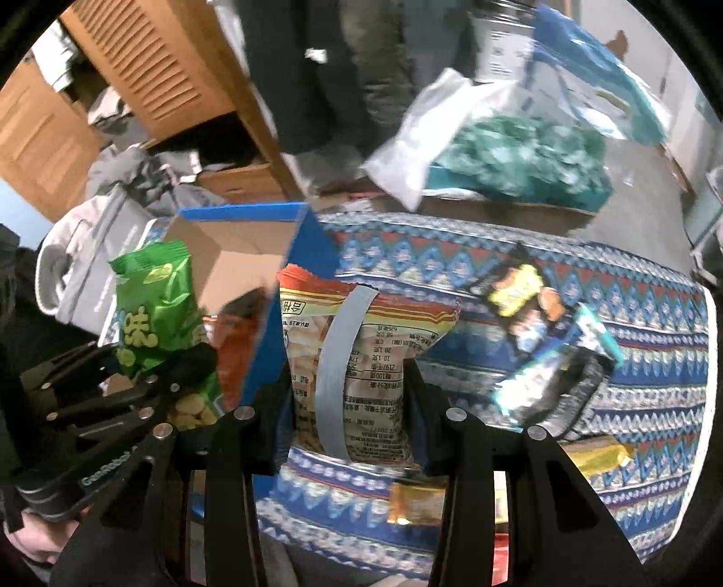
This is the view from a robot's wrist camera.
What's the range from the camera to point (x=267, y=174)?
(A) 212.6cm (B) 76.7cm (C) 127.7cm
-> B
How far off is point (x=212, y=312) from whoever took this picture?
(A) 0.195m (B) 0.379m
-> B
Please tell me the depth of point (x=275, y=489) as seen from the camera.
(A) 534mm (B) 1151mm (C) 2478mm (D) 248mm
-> D
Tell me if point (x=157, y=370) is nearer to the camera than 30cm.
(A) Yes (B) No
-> A
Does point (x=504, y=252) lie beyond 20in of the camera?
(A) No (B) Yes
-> A
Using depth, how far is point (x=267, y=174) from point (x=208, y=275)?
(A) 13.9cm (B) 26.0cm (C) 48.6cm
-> C
